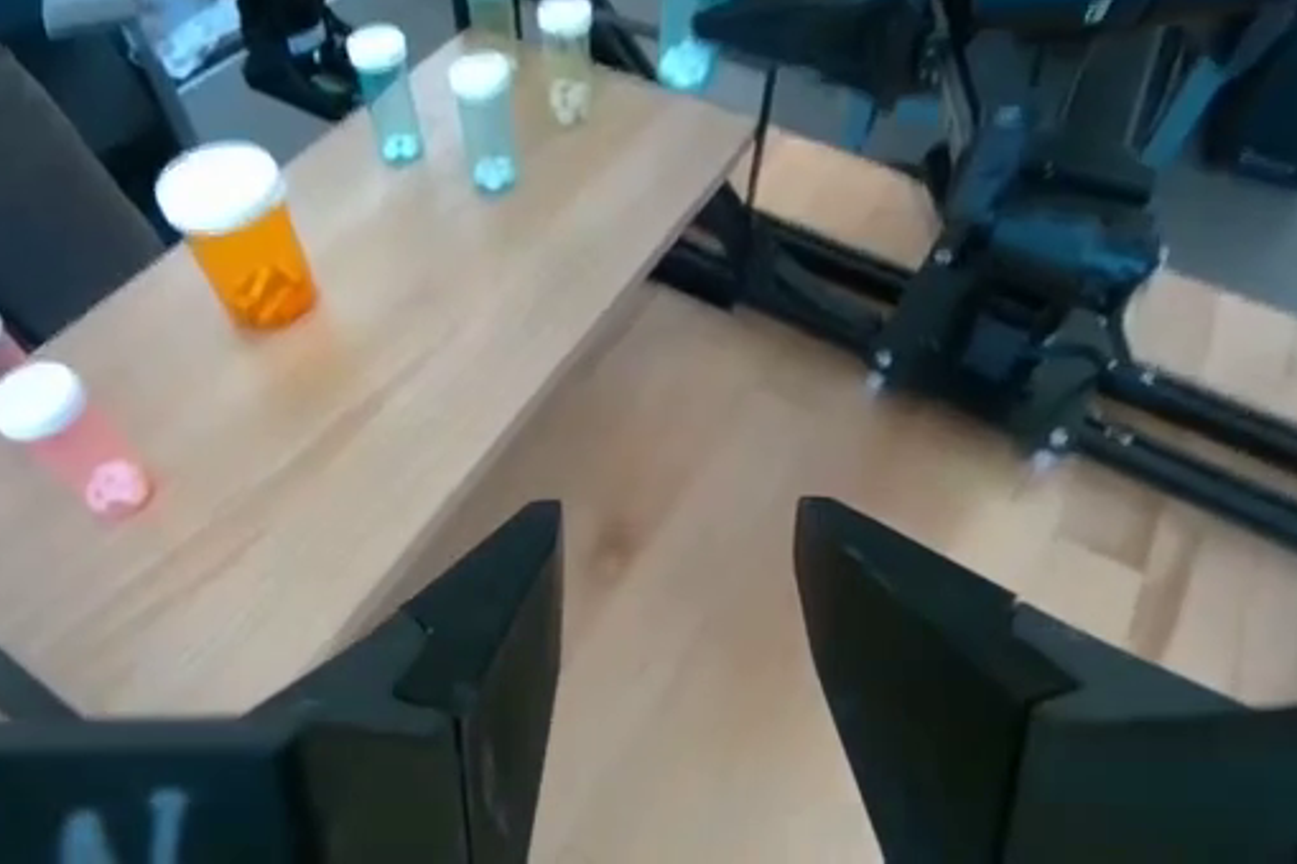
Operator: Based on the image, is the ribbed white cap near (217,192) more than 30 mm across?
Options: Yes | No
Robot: Yes
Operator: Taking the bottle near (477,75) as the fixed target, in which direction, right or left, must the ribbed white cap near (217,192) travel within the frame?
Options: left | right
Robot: right
